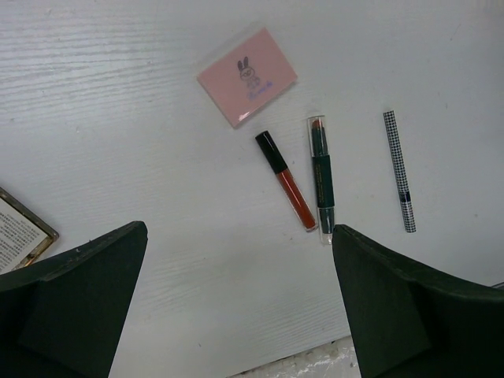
Suppose the picture is drawn on a screen starting at its bottom row. Which shows up first, the pink compact or the red tube?
Answer: the red tube
Reading the image from its left edge, does the red tube come later than the brown palette?
Answer: yes
With the photo rotated by one half turn, is the red tube to the right or left of the brown palette?
Answer: left
If the picture loses rows of pixels from its bottom, does the red tube outlast the pink compact?
Answer: no
